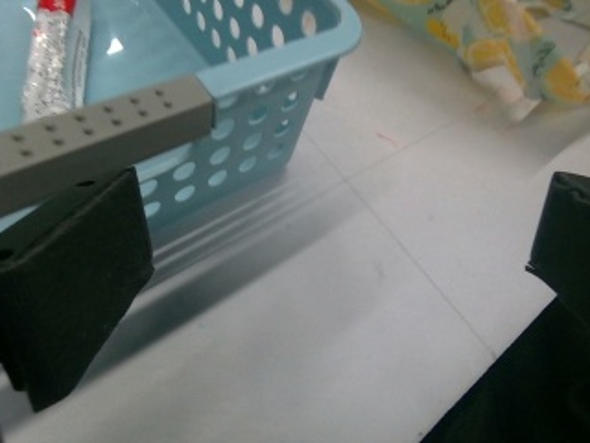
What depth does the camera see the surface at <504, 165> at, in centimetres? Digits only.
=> 24
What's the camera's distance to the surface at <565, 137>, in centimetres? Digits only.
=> 26
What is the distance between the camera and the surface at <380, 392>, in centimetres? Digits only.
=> 16
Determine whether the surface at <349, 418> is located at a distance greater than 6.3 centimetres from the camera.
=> Yep.
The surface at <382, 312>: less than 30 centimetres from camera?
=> Yep.
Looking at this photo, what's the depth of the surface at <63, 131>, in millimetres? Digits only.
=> 93
